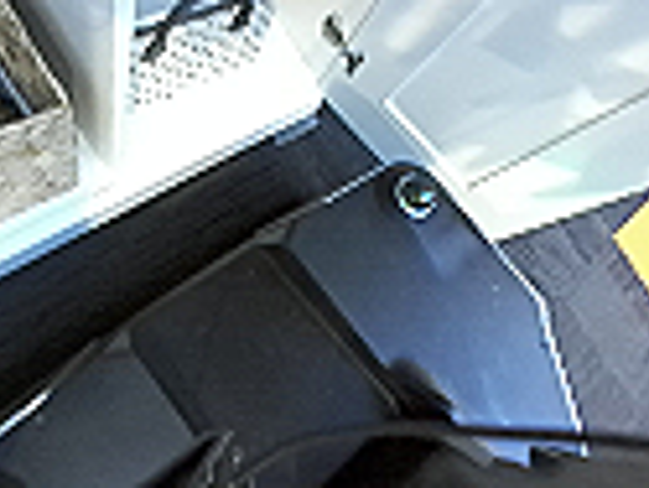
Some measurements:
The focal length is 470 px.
> What's the z-distance of the white door panel at (511,90) from the camera (centimeters)? A rough figure will do.
65 cm.
> What's the z-distance of pixel (532,397) from the camera (centimeters)? A rough figure will do.
56 cm.
> What's the z-distance of pixel (350,246) from the camera (centimeters)? A rough figure will do.
55 cm.
> What's the z-distance of pixel (142,90) from the camera (centimeters)? A rough figure will do.
68 cm.
> What's the z-distance of pixel (558,194) from the camera (centimeters)? A rough figure will do.
70 cm.
> What's the z-distance of pixel (573,334) from the camera (centimeters)? A rough figure will do.
107 cm.
> What's the z-distance of pixel (220,241) from the camera (centimeters)? A rough figure will do.
77 cm.
